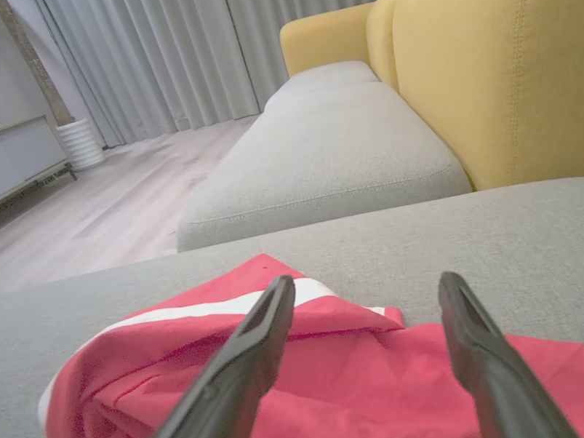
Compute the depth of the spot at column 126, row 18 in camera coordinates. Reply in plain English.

I'd say 3.60m.

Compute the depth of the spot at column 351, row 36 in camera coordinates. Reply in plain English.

I'd say 2.61m.

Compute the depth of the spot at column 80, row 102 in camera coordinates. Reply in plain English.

I'd say 3.90m.

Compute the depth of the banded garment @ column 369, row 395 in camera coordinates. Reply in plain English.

I'd say 0.18m.

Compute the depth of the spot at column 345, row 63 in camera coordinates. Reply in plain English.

I'd say 2.49m.

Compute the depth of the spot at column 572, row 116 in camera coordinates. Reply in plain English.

I'd say 0.45m.

